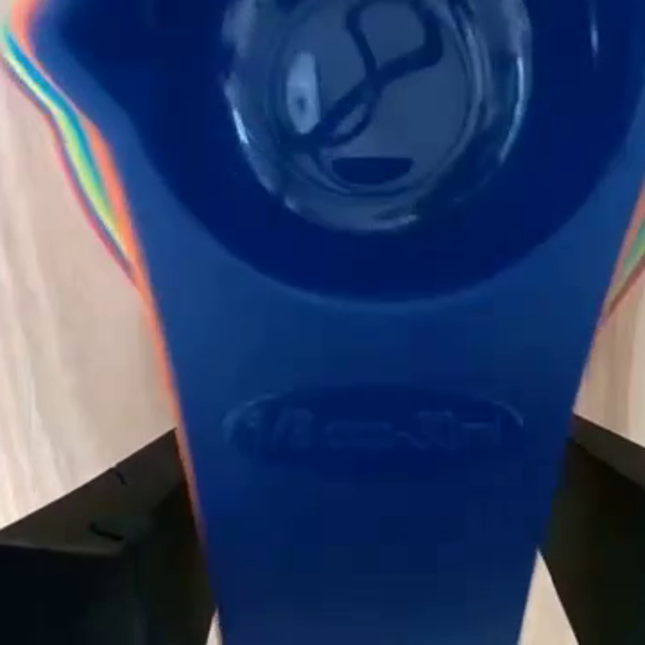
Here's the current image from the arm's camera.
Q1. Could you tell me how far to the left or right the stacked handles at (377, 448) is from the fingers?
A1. Left: 0.4cm

